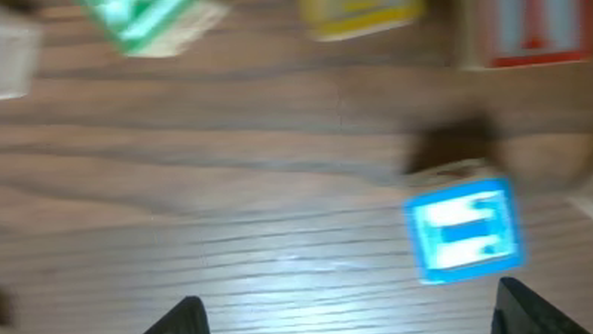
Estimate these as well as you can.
- Who is nearer to the camera, the spot at (28, 103) or the spot at (428, 239)?
- The spot at (428, 239).
- Measure how far the spot at (28, 103) and the spot at (506, 17) are from each other. I need it in cm.
- 17.3cm.
- Work out how far the spot at (474, 178) is from the camera's viewpoint. I need it in cm.
- 14.7cm.
- The spot at (506, 17) or the spot at (253, 224): which one is farther away from the camera?
- The spot at (253, 224).
- Estimate the distance that separates the spot at (428, 239) and the spot at (474, 178). I need it in cm.
- 2.4cm.
